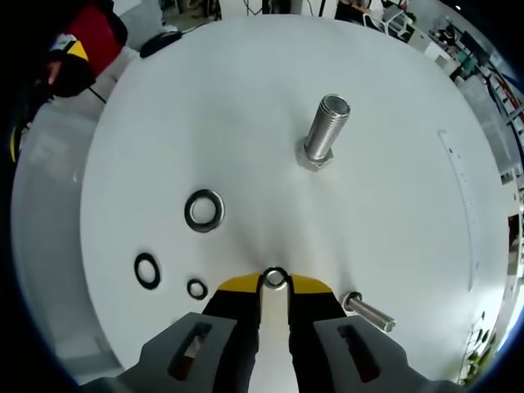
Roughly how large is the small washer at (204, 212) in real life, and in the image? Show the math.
True size ≈ 3.5 cm
Endpoints: (204, 189), (204, 232)
Size in pixels = 232 − 189 = 43 px
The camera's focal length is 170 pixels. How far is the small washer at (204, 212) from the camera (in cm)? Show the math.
Distance from the camera = focal length × true size ÷ size in pixels = 170 × 3.5 ÷ 43 = 13.8 cm
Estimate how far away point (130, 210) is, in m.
0.135
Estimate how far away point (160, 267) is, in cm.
12.3
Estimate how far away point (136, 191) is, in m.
0.139
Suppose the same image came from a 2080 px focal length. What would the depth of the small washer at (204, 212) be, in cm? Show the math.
Distance from the camera = focal length × true size ÷ size in pixels = 2080 × 3.5 ÷ 43 = 169.3 cm
